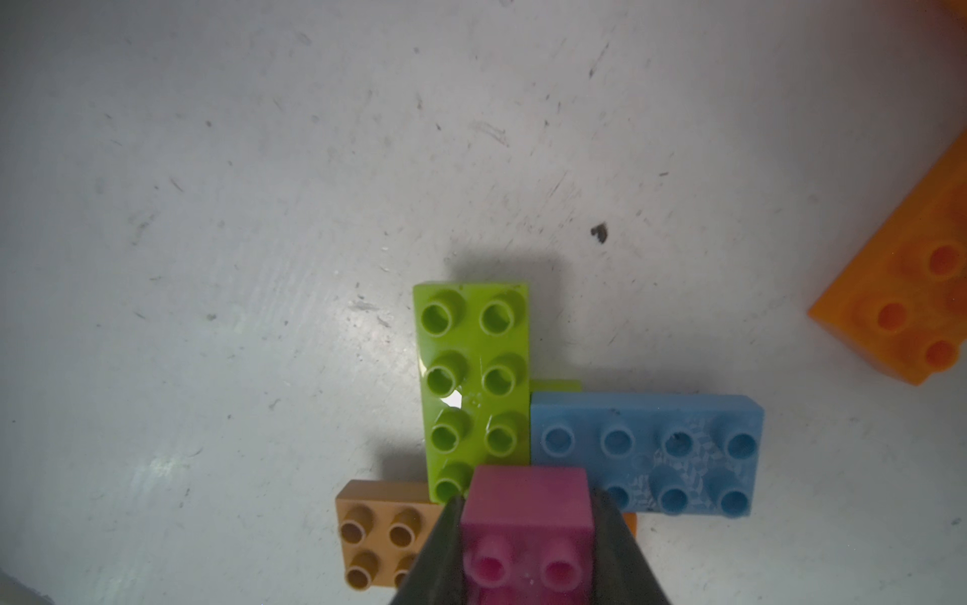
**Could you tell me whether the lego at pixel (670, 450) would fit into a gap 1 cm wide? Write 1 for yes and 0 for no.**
0

